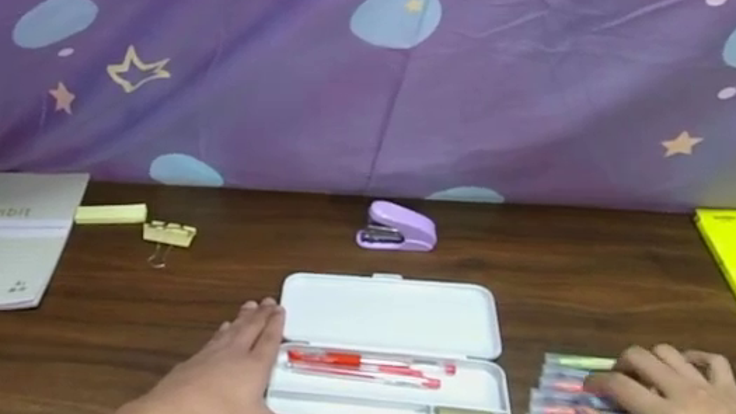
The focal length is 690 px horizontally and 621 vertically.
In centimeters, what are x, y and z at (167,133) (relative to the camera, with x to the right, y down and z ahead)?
(-21.1, -8.5, 70.0)

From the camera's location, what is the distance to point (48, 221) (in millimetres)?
725

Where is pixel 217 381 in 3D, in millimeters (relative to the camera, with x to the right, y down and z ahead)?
(-115, 146, 525)

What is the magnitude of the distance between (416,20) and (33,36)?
1.033 feet

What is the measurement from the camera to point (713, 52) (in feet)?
1.960

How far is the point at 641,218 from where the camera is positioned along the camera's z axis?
0.820 meters

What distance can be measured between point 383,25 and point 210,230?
1.067 feet

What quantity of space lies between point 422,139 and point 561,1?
0.199m

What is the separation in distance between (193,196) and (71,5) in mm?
311

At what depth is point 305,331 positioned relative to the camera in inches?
25.55

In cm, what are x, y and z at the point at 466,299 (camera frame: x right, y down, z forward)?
(9.2, 9.8, 69.2)

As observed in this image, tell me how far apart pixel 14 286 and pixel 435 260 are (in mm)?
427

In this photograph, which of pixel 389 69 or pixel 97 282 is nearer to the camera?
pixel 389 69

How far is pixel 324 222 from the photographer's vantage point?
2.504 feet

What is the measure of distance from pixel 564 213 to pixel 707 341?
200mm

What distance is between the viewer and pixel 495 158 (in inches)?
28.31

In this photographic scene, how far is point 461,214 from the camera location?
793 mm

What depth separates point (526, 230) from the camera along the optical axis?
0.789 m

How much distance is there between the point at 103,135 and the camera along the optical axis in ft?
2.327
